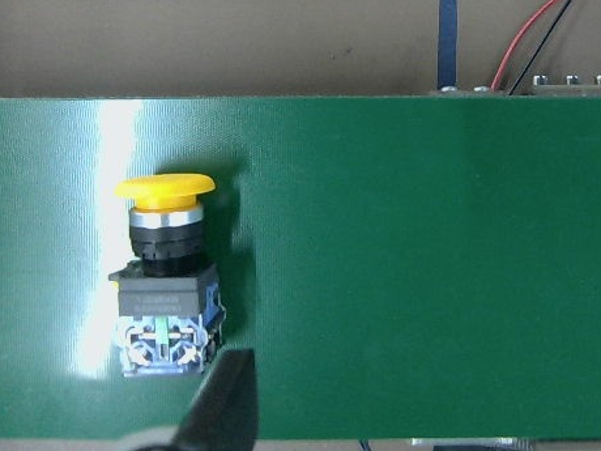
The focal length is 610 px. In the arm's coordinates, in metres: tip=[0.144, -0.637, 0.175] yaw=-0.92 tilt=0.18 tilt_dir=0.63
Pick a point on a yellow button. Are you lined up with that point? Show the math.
Yellow button: at (170, 191)
Spot straight below the gripper: (419, 289)
Offset right in the picture ≈ -0.102 m
Offset up in the picture ≈ 0.045 m
Picture right, in the arm's axes = (cos(yaw), sin(yaw)) = (cos(-0.92), sin(-0.92)) = (0.606, -0.796)
Picture up, in the arm's axes = (-sin(yaw), cos(yaw)) = (0.796, 0.606)
Move = offset right · picture right + offset up · picture up = -0.102 · (0.606, -0.796) + 0.045 · (0.796, 0.606) = (-0.026, 0.108) m
Target = tip + move = (0.144, -0.637) + (-0.026, 0.108) = (0.118, -0.529) m
Length of the move = √((-0.026)² + 0.108²) = 0.111 m
Lined up (within 0.02 m)? 0.111 ≥ 0.02, so no
